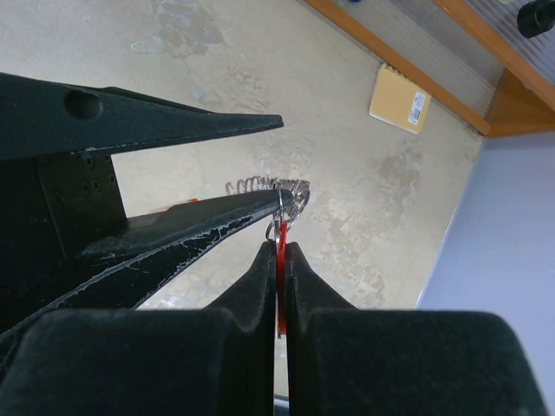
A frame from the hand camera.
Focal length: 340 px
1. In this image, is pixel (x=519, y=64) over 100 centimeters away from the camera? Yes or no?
no
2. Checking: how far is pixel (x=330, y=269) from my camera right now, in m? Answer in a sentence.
The estimated depth of pixel (x=330, y=269) from the camera is 0.541 meters.
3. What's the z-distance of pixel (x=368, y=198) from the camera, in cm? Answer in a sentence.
Along the camera's viewing axis, pixel (x=368, y=198) is 55.2 centimeters out.
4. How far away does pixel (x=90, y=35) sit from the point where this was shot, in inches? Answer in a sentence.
From the lens, pixel (x=90, y=35) is about 15.7 inches away.
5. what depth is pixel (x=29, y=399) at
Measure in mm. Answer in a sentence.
Looking through the camera, pixel (x=29, y=399) is about 29 millimeters away.
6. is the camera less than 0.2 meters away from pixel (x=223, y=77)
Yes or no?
no
